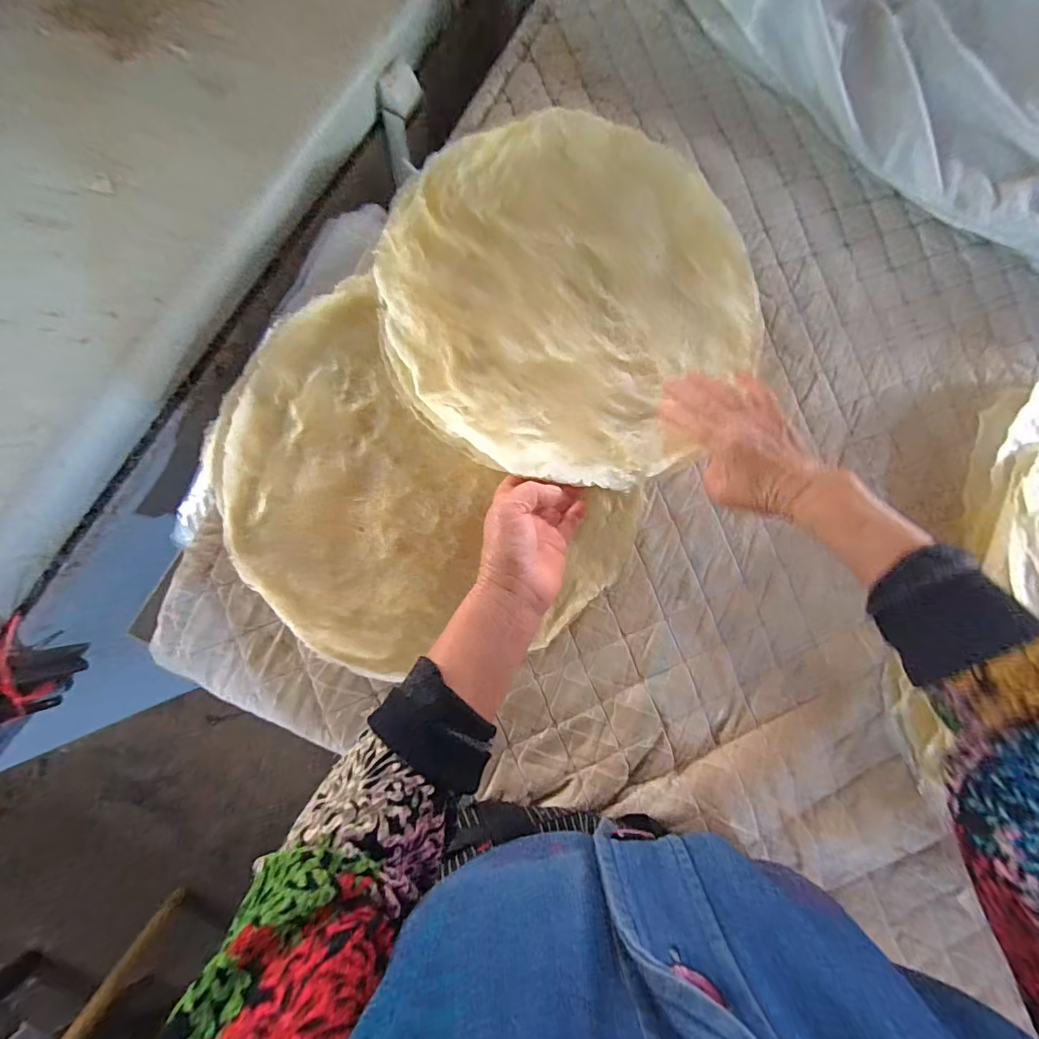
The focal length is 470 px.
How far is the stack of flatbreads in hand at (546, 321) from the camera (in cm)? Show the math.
Edge pixels: (378, 299), (759, 299)
True span: about 36.1 cm
Apparent span = 759 - 378 = 381 px
Distance from the camera = focal length * true span / apparent span = 470 * 36.1 / 381 = 44.5 cm
